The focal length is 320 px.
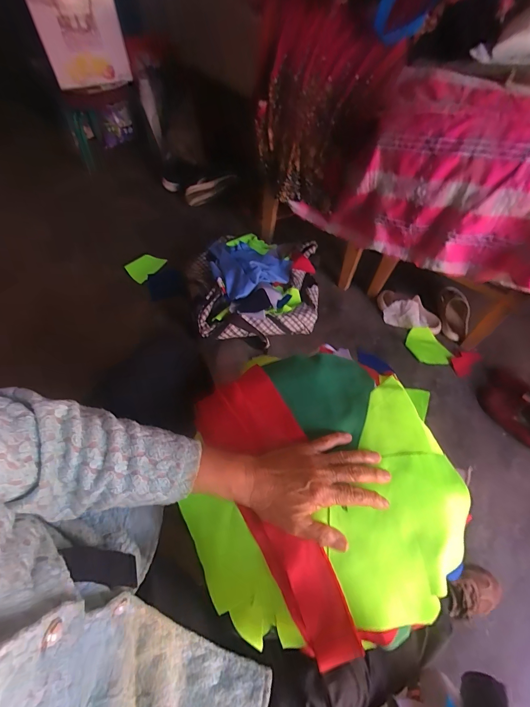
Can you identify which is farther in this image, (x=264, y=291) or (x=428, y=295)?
(x=428, y=295)

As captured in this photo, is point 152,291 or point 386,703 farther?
point 152,291

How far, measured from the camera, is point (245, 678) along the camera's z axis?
37.1 cm

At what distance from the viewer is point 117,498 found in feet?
1.053

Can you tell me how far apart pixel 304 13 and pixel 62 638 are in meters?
1.073

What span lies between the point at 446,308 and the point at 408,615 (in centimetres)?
98.5

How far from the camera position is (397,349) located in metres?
1.061

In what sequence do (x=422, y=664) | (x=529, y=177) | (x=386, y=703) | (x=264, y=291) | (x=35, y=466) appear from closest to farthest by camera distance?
(x=35, y=466) < (x=386, y=703) < (x=422, y=664) < (x=529, y=177) < (x=264, y=291)

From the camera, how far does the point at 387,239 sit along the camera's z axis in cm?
84.2

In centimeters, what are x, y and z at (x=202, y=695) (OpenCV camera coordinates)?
(-6.7, 36.8, 35.0)

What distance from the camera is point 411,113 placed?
0.650 m

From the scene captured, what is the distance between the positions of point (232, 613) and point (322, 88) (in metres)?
0.977

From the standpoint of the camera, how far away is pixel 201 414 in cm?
45.4

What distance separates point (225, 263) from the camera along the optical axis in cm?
103.8

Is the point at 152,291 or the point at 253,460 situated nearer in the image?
the point at 253,460

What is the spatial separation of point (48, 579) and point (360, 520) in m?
0.296

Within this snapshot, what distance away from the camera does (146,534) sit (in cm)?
41.9

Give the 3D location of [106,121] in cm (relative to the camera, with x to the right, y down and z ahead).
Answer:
(-59.8, -87.9, 122.9)

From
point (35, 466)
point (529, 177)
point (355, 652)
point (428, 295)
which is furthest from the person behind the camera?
point (428, 295)

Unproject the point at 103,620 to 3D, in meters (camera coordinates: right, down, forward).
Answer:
(-0.142, 0.234, 0.285)

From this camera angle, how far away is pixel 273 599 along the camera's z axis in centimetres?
34.2

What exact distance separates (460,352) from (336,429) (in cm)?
83.3

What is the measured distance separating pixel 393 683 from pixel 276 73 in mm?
1170
